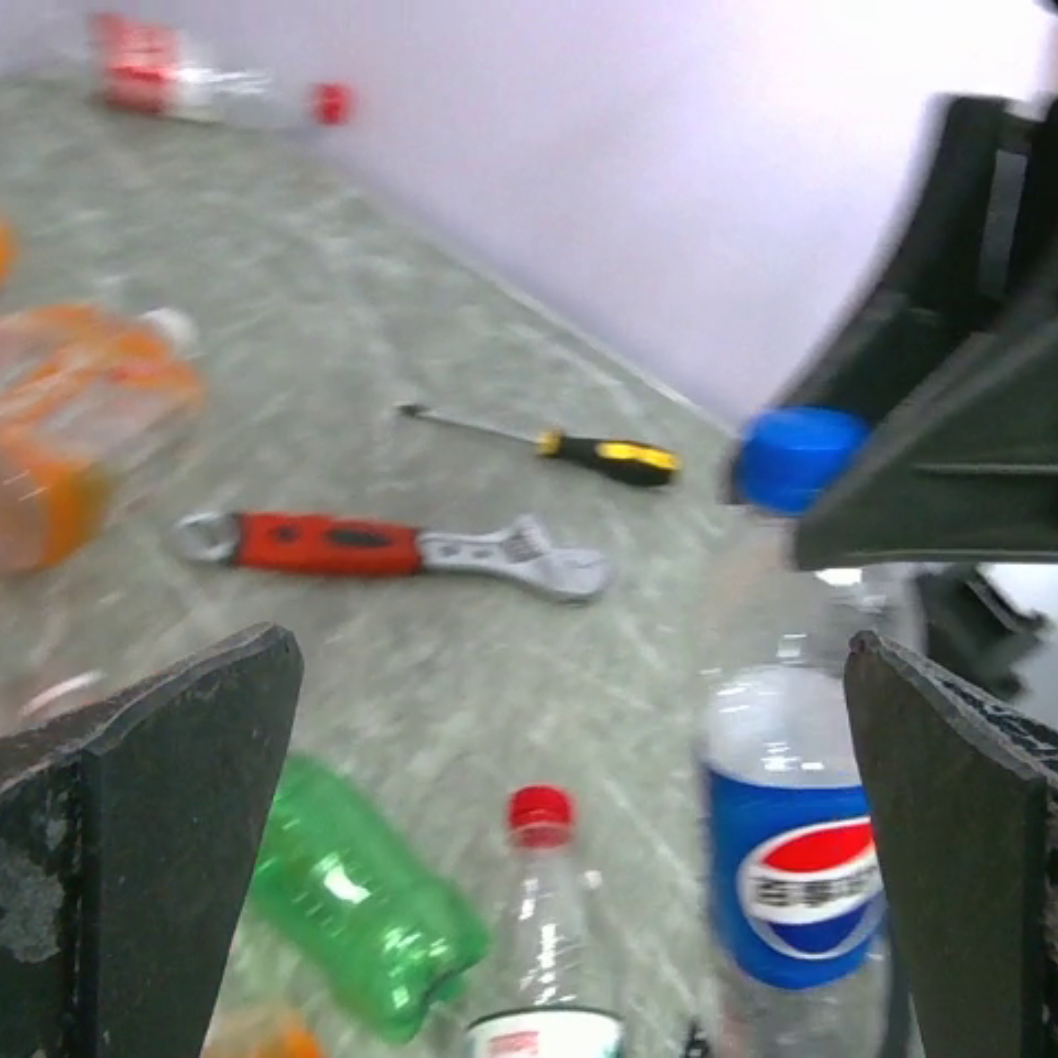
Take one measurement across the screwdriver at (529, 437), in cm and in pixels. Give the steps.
Real size ≈ 19.4 cm
Endpoints: (403, 406), (672, 473)
Size in pixels = sqrt((672 - 403)^2 + (473 - 406)^2) = 277 px
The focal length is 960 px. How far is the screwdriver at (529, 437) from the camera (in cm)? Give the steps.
Depth = focal length * real size / size in pixels = 960 * 19.4 / 277 = 67.2 cm
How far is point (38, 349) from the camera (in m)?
0.481
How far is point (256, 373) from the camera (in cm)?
60.3
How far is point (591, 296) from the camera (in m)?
0.835
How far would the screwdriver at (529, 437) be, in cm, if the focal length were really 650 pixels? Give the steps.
Depth = focal length * real size / size in pixels = 650 * 19.4 / 277 = 45.5 cm
